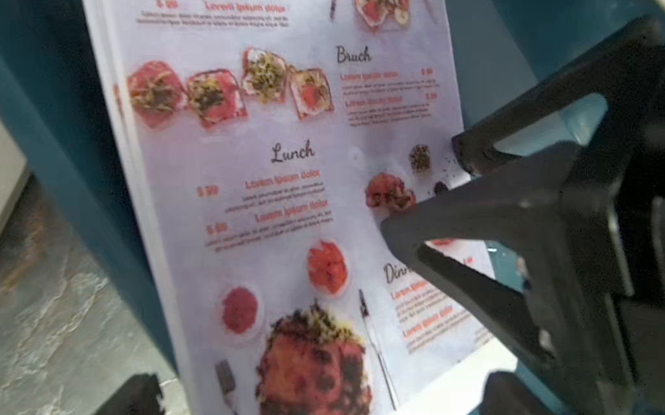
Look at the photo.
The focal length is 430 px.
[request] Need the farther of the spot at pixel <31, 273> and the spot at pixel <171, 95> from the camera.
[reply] The spot at pixel <31, 273> is farther.
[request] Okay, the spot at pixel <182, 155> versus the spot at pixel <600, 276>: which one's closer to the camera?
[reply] The spot at pixel <600, 276> is in front.
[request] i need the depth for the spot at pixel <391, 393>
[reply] Maybe 164 mm.
